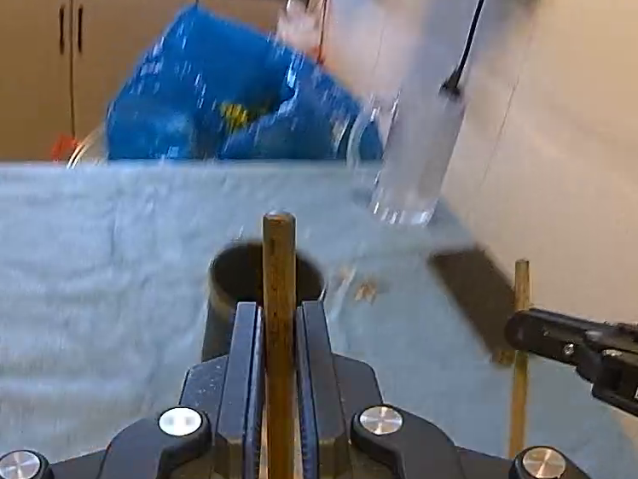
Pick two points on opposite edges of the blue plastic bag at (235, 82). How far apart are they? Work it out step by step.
Real span ≈ 37.1 cm
Edges: (126, 82), (338, 83)
Span in the image = sqrt((338 - 126)^2 + (83 - 82)^2) = 212 px
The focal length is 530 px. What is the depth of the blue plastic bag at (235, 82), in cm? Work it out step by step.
Distance = focal length * real span / span in the image = 530 * 37.1 / 212 = 92.8 cm
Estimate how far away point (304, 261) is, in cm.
37.7
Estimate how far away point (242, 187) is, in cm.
63.7
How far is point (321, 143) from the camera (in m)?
0.796
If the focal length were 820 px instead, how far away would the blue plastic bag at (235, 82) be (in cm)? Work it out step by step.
Distance = focal length * real span / span in the image = 820 * 37.1 / 212 = 143.5 cm
